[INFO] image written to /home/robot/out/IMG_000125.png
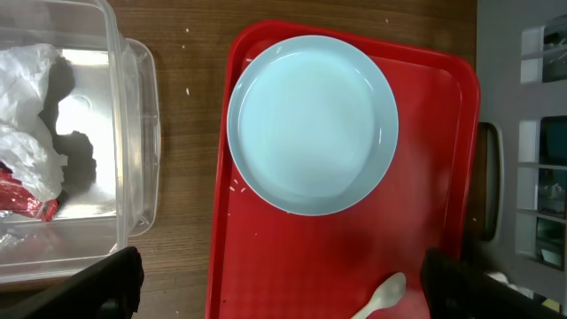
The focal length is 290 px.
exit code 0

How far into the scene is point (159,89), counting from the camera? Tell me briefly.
287 mm.
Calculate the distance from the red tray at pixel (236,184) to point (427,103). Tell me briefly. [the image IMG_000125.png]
It's about 248 mm.
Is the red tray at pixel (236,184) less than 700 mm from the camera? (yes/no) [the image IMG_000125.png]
yes
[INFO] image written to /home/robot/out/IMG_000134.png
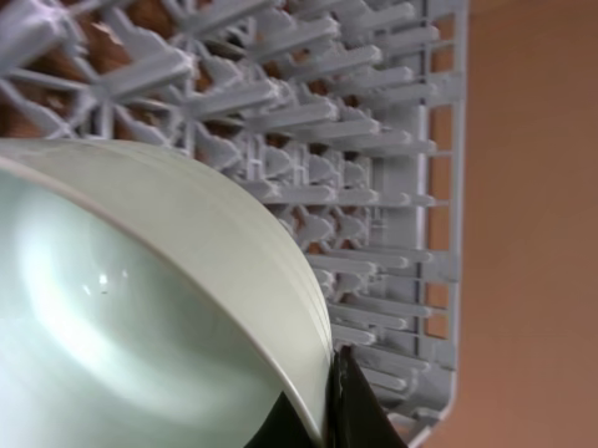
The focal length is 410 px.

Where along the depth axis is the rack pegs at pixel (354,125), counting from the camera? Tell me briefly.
About 298 mm from the camera.
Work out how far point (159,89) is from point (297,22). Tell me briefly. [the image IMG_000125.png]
Roughly 162 mm in a straight line.
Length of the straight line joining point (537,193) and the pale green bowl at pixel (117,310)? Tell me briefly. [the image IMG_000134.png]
Best guess: 514 mm.
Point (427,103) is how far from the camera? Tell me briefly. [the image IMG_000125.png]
349 mm or so.
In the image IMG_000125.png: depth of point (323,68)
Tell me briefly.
Around 314 mm.
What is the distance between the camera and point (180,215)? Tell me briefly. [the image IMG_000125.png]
That's 300 mm.
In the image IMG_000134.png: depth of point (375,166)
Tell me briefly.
Approximately 435 mm.
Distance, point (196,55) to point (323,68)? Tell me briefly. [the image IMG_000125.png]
Somewhere around 135 mm.
